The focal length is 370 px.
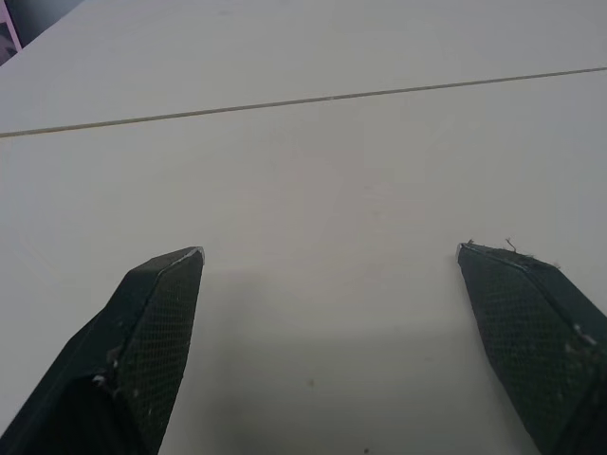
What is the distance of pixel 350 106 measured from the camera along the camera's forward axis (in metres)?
0.178

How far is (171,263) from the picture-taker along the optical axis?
0.256 feet

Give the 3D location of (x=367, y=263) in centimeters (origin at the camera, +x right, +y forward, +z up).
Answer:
(1.9, 11.3, -1.1)

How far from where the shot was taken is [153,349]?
2.62 inches

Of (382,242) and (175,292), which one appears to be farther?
(382,242)

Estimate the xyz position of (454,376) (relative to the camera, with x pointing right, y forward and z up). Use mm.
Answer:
(36, 89, -36)

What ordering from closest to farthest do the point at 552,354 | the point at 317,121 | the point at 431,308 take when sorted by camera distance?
the point at 552,354, the point at 431,308, the point at 317,121

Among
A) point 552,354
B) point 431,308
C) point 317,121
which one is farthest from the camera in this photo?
point 317,121

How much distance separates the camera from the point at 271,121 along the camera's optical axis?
0.178m

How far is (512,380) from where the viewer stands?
0.243 ft

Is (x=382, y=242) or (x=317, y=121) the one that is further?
(x=317, y=121)

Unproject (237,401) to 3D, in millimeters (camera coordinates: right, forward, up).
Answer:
(-16, 87, -41)

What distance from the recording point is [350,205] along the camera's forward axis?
0.130 metres

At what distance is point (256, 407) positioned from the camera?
87mm

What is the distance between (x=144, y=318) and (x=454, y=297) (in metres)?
0.079

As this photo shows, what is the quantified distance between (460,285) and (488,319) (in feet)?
0.071

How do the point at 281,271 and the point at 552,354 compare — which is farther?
the point at 281,271

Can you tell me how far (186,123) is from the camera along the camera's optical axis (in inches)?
7.10

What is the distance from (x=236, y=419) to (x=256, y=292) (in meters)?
0.035

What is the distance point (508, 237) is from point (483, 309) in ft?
0.125

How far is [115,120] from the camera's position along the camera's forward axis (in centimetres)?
18.9

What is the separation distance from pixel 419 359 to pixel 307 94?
146 millimetres

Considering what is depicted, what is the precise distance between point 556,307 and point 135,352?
0.233 ft
